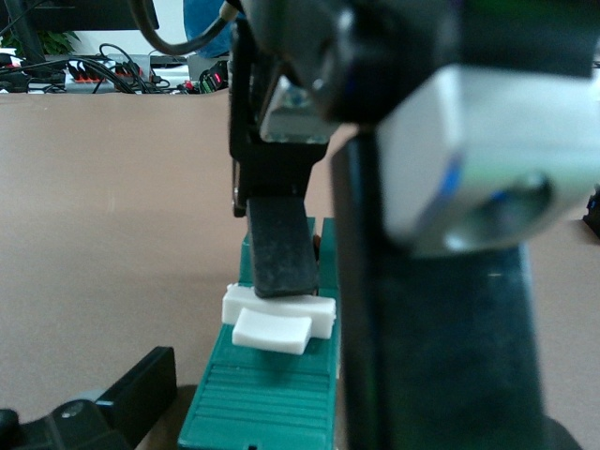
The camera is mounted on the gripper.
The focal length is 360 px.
Prompt: Point (x=214, y=294) further away than the load switch near (x=267, y=398)?
Response: Yes.

Prompt: Could you figure out which of point (x=64, y=161) and the white toggle near (x=277, y=323) is farther away?
Response: Given point (x=64, y=161) and the white toggle near (x=277, y=323), the farther one from the lens is point (x=64, y=161).

Prompt: Find the distance between point (x=241, y=154) and the white toggle near (x=277, y=323). Round it.
Response: From point (x=241, y=154) to the white toggle near (x=277, y=323) it is 0.06 m.

Prompt: What's the distance from my viewpoint to point (x=526, y=402)? Round it.
Response: The z-distance from the camera to point (x=526, y=402) is 0.06 m.

Prompt: Give the depth of point (x=356, y=122) relative to the camera. Round it.
Response: From the viewpoint of this photo, point (x=356, y=122) is 0.06 m away.

